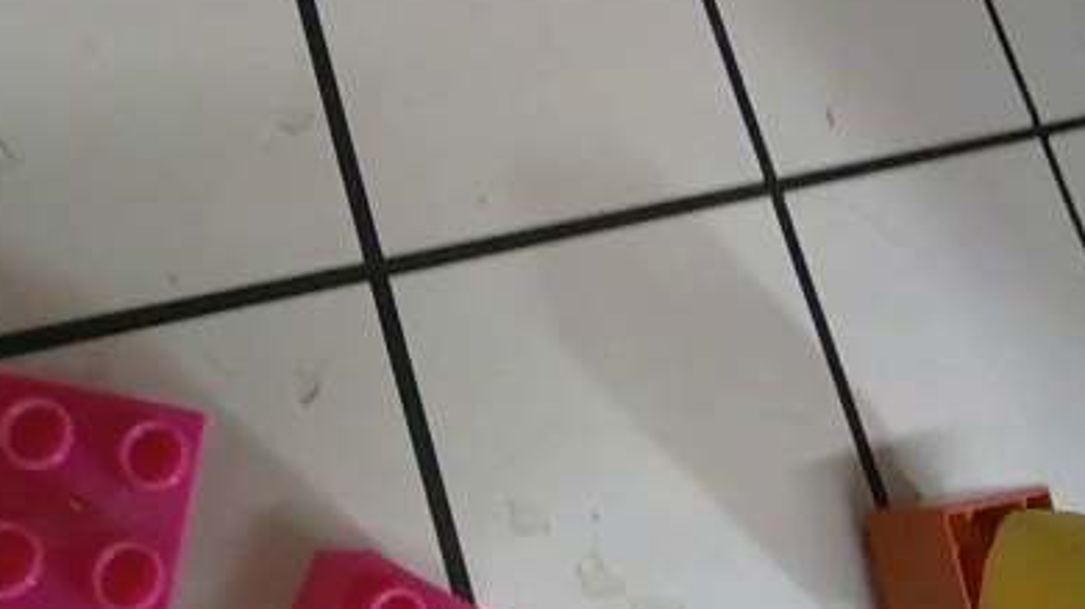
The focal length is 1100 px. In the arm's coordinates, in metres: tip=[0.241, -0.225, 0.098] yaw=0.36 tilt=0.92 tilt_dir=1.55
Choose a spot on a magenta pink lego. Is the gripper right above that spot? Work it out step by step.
Magenta pink lego: pixel (70, 513)
Spot straight below the gripper: (175, 575)
Offset right in the picture ≈ -0.020 m
Offset up in the picture ≈ 0.007 m
Picture right, in the arm's axes = (cos(yaw), sin(yaw)) = (cos(0.36), sin(0.36)) = (0.936, 0.352)
Picture up, in the arm's axes = (-sin(yaw), cos(yaw)) = (-0.352, 0.936)
Move = offset right × picture right + offset up × picture up = -0.020 × (0.936, 0.352) + 0.007 × (-0.352, 0.936) = (-0.021, 0.000) m
New position = tip + move = (0.241, -0.225) + (-0.021, 0.000) = (0.220, -0.225) m
Length of the move = √((-0.021)² + 0.000²) = 0.021 m
Lined up (within 0.02 m)? 0.021 ≥ 0.02, so no
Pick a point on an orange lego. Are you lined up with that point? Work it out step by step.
Orange lego: pixel (930, 549)
Spot straight below the gripper: (175, 575)
Offset right in the picture ≈ 0.142 m
Offset up in the picture ≈ 0.005 m
Picture right, in the arm's axes = (cos(yaw), sin(yaw)) = (cos(0.36), sin(0.36)) = (0.936, 0.352)
Picture up, in the arm's axes = (-sin(yaw), cos(yaw)) = (-0.352, 0.936)
Move = offset right × picture right + offset up × picture up = 0.142 × (0.936, 0.352) + 0.005 × (-0.352, 0.936) = (0.131, 0.055) m
New position = tip + move = (0.241, -0.225) + (0.131, 0.055) = (0.372, -0.170) m
Length of the move = √(0.131² + 0.055²) = 0.142 m
Lined up (within 0.02 m)? 0.142 ≥ 0.02, so no
